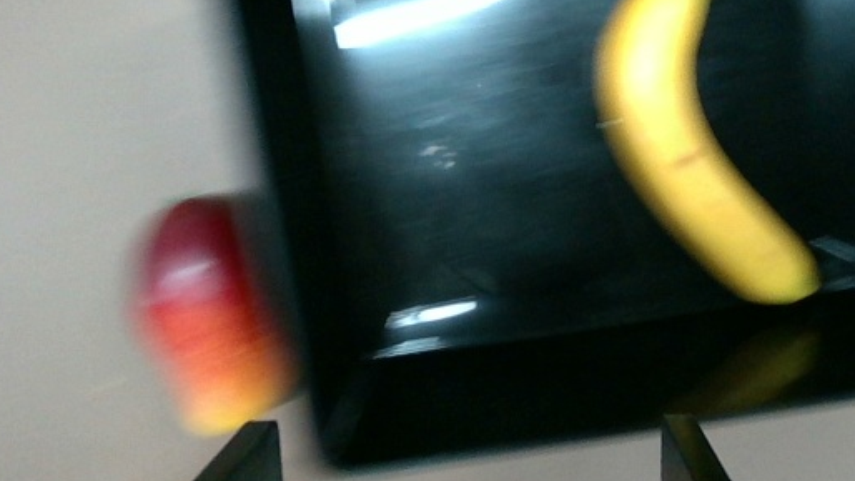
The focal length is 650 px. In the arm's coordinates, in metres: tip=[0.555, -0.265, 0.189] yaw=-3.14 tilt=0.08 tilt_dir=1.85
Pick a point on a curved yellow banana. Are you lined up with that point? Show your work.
Curved yellow banana: pixel (671, 157)
Going straight down, the gripper lands at: (489, 245)
Error right in the picture ≈ 0.091 m
Error up in the picture ≈ 0.050 m
Picture right, in the arm's axes = (cos(yaw), sin(yaw)) = (cos(-3.14), sin(-3.14)) = (-1.000, -0.002)
Picture up, in the arm's axes = (-sin(yaw), cos(yaw)) = (0.002, -1.000)
Move = error right · picture right + error up · picture up = 0.091 · (-1.000, -0.002) + 0.050 · (0.002, -1.000) = (-0.091, -0.050) m
Target = tip + move = (0.555, -0.265) + (-0.091, -0.050) = (0.464, -0.315) m
Distance to move = √((-0.091)² + (-0.050)²) = 0.104 m
Lined up (within 0.02 m)? 0.104 ≥ 0.02, so no
